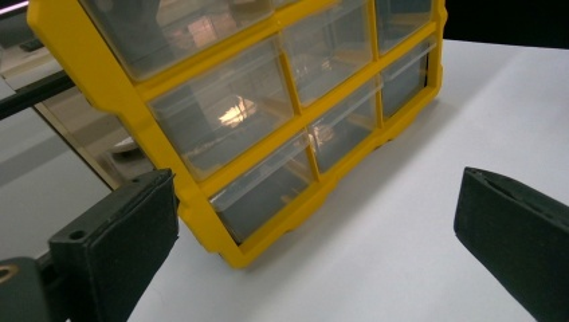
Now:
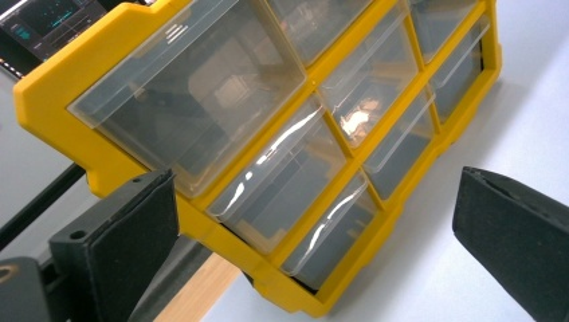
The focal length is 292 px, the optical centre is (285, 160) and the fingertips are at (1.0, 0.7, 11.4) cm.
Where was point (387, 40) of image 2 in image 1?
[351, 14]
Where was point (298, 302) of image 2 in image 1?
[219, 243]
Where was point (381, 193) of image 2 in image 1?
[320, 166]
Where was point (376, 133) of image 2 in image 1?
[326, 100]
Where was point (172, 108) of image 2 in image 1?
out of view
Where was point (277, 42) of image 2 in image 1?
out of view
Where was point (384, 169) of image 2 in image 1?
[327, 144]
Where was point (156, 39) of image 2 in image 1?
out of view
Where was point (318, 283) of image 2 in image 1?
[243, 237]
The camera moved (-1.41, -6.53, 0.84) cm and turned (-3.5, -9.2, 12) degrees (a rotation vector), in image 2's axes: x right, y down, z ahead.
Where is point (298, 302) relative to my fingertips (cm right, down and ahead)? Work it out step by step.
Same point in image 1: (219, 243)
Lens distortion: small
With the camera's turn undone = (219, 243) rotated by (3.5, 9.2, -12) degrees = (283, 229)
Shift in y = 229 − 302 = -73 px
Pixels from centre = 229 − 160 = 69 px
Depth = (focal length × move down − pixels from centre × move ahead) ÷ shift = (292 × (-6.53) − 69 × 0.84) ÷ (-73) = (-1906.76 − 57.96) ÷ (-73) = -1964.72 ÷ (-73) = 26.9 cm
Right of the camera = (x − centre x) × depth ÷ focal length = (298 − 285) × 26.9 ÷ 292 = 1.2 cm
Down from the camera = (y − centre y) × depth ÷ focal length = (302 − 160) × 26.9 ÷ 292 = 13.1 cm
Offset = (right, down, depth) − fingertips = (1.2, 13.1, 26.9) − (1.0, 0.7, 11.4) = (0.2, 12.4, 15.5) cm
Between the fingers? no
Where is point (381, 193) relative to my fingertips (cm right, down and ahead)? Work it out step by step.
Same point in image 1: (320, 166)
Lens distortion: small
With the camera's turn undone = (320, 166) rotated by (3.5, 9.2, -12) degrees = (367, 135)
Shift in y = 135 − 193 = -58 px
Pixels from centre = 135 − 160 = -25 px
Depth = (focal length × move down − pixels from centre × move ahead) ÷ shift = (292 × (-6.53) − (-25) × 0.84) ÷ (-58) = (-1906.76 − (-21)) ÷ (-58) = -1885.76 ÷ (-58) = 32.5 cm
Right of the camera = (x − centre x) × depth ÷ focal length = (381 − 285) × 32.5 ÷ 292 = 10.7 cm
Down from the camera = (y − centre y) × depth ÷ focal length = (193 − 160) × 32.5 ÷ 292 = 3.7 cm
Offset = (right, down, depth) − fingertips = (10.7, 3.7, 32.5) − (1.0, 0.7, 11.4) = (9.7, 3.0, 21.1) cm
Between the fingers? no
